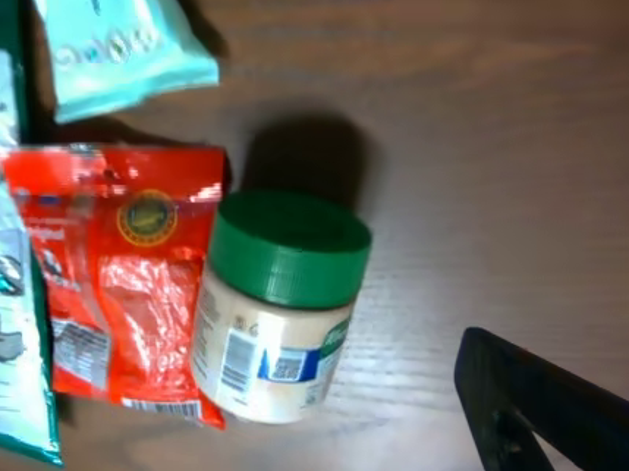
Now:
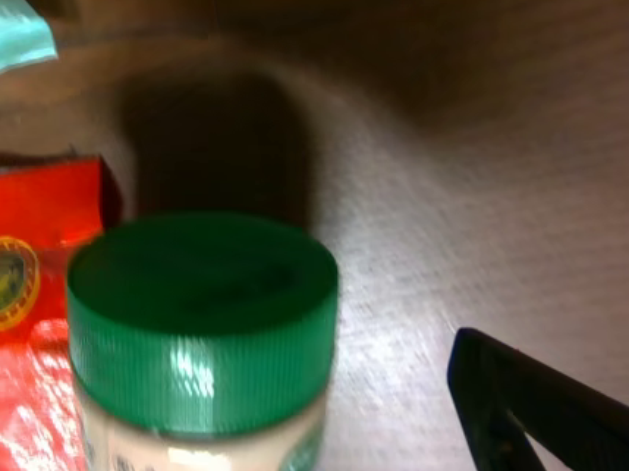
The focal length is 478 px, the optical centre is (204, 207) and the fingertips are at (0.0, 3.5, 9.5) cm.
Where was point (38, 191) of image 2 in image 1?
[181, 164]
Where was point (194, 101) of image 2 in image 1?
[294, 124]
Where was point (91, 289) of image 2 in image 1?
[231, 213]
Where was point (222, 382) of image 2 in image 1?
[299, 275]
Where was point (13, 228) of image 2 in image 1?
[160, 185]
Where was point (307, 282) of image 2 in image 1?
[351, 237]
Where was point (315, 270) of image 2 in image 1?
[357, 233]
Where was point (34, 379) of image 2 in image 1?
[164, 283]
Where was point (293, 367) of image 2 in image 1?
[338, 279]
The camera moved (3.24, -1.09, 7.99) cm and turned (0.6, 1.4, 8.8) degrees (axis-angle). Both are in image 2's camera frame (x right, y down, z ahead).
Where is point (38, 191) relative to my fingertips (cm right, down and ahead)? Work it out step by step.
In image 1: (181, 164)
Lens distortion: small
Without the rotation = (181, 164) rotated by (-0.6, -1.4, -8.8) degrees = (163, 174)
Disparity in x = 163 - 38 = 125 px
Pixels from centre = 163 - 204 = -41 px
Depth = (focal length * move right - pixels from centre * move ahead) / disparity = (478 * 3.24 - (-41) * 7.99) / 125 = (1548.72 - (-327.59)) / 125 = 1876.31 / 125 = 15.0 cm
Right of the camera = (x - centre x) * depth / focal length = (38 - 204) * 15.0 / 478 = -5.2 cm
Down from the camera = (y - centre y) * depth / focal length = (191 - 207) * 15.0 / 478 = -0.5 cm
Offset = (right, down, depth) - fingertips = (-5.2, -0.5, 15.0) - (0.0, 3.5, 9.5) = (-5.2, -4.0, 5.5) cm
Between the fingers? no
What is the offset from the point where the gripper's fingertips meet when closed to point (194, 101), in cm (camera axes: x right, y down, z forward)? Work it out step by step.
In image 1: (294, 124)
Lens distortion: small
Without the rotation = (294, 124) rotated by (-0.6, -1.4, -8.8) degrees = (269, 118)
Disparity in x = 269 - 194 = 75 px
Pixels from centre = 269 - 204 = 65 px
Depth = (focal length * move right - pixels from centre * move ahead) / disparity = (478 * 3.24 - 65 * 7.99) / 75 = (1548.72 - 519.35) / 75 = 1029.37 / 75 = 13.7 cm
Right of the camera = (x - centre x) * depth / focal length = (194 - 204) * 13.7 / 478 = -0.3 cm
Down from the camera = (y - centre y) * depth / focal length = (101 - 207) * 13.7 / 478 = -3.0 cm
Offset = (right, down, depth) - fingertips = (-0.3, -3.0, 13.7) - (0.0, 3.5, 9.5) = (-0.3, -6.5, 4.2) cm
Between the fingers? no
